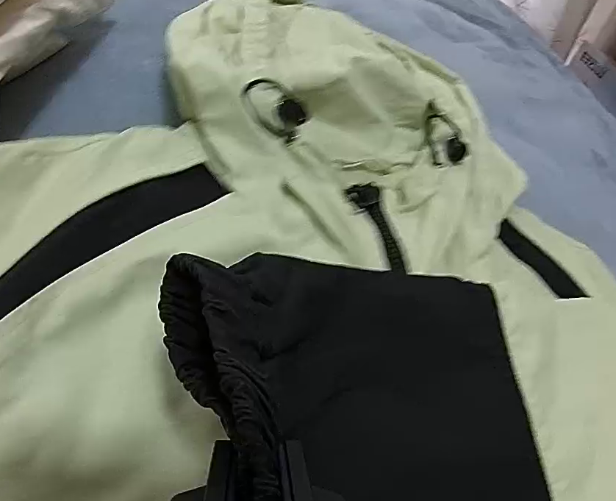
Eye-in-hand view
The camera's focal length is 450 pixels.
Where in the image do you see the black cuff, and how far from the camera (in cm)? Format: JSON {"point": [207, 343], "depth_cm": 12.4}
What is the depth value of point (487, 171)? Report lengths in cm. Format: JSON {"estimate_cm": 28.8}
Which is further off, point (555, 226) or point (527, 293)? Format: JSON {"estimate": "point (555, 226)"}
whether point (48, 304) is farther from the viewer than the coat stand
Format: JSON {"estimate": null}
